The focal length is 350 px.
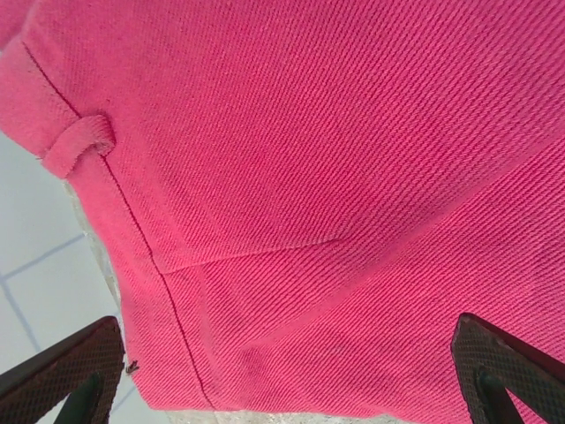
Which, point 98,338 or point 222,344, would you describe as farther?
point 222,344

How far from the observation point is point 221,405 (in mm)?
157

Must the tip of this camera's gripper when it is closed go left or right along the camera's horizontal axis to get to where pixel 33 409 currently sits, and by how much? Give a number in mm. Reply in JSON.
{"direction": "left", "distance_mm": 48}

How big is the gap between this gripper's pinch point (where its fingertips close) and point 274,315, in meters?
0.041

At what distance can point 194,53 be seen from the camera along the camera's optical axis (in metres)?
0.117

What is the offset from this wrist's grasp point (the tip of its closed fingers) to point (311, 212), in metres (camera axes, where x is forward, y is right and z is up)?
(0.026, 0.009, 0.034)

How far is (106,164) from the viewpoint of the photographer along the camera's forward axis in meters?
0.148

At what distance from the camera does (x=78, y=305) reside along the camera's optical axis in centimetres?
24.9

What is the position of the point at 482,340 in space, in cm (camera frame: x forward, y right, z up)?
(8.0, 4.7, -2.9)

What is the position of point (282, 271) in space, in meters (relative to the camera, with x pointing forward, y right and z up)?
(0.129, 0.000, -0.021)

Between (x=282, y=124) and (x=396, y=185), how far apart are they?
0.137ft

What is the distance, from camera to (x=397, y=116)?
0.332 ft

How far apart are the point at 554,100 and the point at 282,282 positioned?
0.098 metres

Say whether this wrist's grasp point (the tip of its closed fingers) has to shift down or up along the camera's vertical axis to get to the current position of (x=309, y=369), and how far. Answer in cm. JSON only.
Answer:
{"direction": "down", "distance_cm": 3.2}

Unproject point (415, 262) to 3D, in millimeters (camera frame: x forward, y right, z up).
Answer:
(121, 47, -17)

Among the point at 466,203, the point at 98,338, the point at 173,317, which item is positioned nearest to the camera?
the point at 98,338

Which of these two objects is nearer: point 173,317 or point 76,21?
point 76,21

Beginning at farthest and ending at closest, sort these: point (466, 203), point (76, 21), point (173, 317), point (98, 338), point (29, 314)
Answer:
point (29, 314), point (173, 317), point (76, 21), point (466, 203), point (98, 338)

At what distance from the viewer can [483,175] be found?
0.100 m

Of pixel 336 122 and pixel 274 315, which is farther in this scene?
pixel 274 315

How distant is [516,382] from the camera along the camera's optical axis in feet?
0.228

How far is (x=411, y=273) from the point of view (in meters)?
0.123

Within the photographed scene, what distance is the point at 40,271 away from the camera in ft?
0.747

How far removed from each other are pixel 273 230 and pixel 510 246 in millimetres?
78

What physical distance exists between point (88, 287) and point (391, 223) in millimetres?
236

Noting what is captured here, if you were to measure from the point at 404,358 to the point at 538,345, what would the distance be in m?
0.044

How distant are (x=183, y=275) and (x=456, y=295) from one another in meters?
0.110
